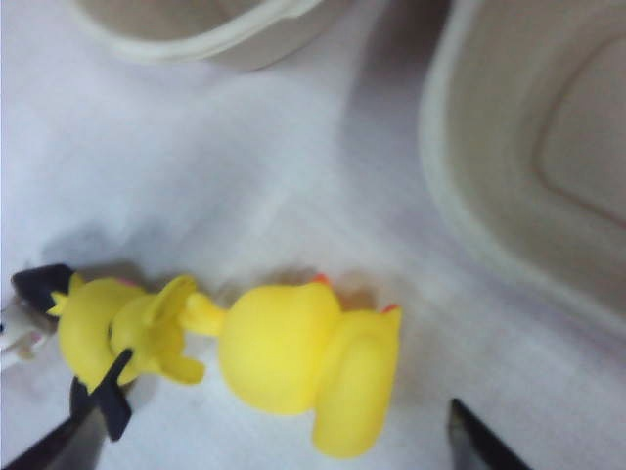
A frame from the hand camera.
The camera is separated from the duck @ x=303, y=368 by 11.5 centimetres.
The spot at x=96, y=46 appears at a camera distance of 17.6 centimetres.
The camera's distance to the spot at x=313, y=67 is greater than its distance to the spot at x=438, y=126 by 6.0 centimetres.
